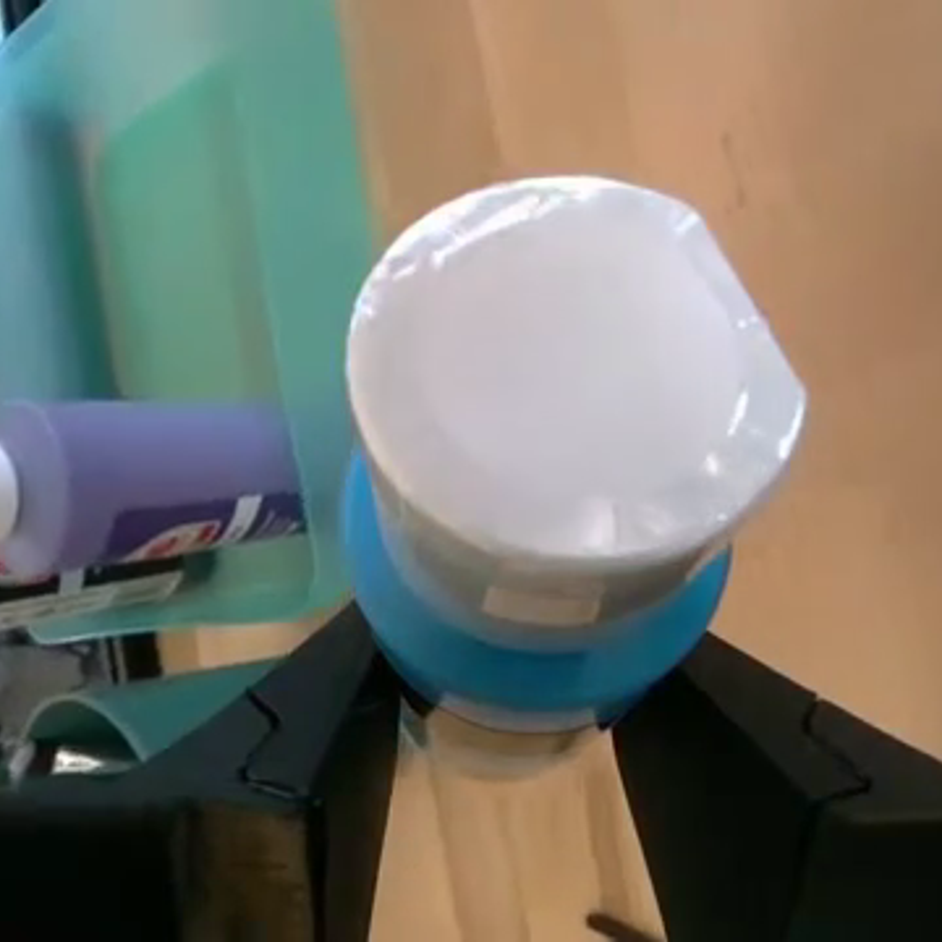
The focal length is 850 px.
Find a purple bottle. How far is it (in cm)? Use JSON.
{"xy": [108, 482], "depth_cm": 22.9}
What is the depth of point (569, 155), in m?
0.276
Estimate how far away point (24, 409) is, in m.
0.229
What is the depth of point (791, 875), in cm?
6.2
